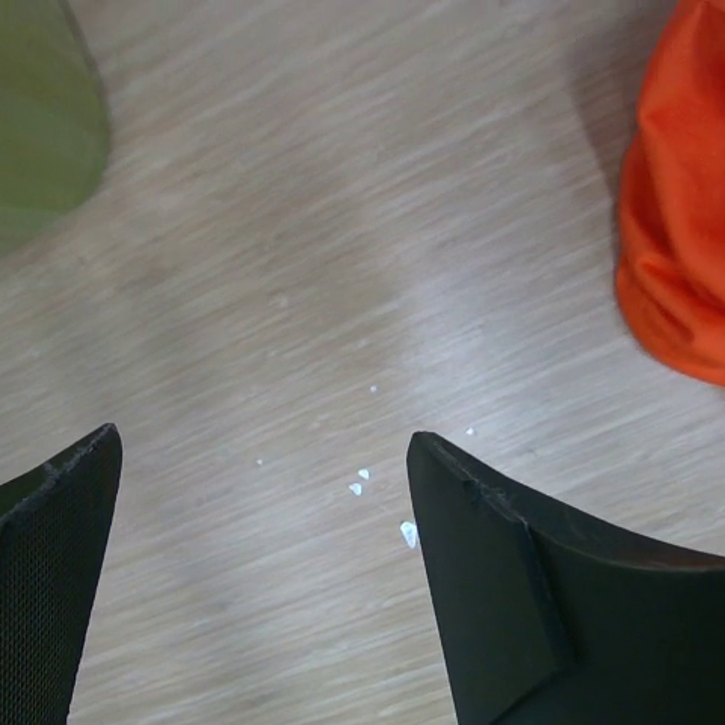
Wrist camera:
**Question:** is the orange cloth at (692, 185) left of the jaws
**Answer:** no

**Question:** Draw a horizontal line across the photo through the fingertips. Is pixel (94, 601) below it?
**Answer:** yes

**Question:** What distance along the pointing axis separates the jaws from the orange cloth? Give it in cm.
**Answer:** 15 cm

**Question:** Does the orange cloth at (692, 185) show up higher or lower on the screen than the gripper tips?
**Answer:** higher

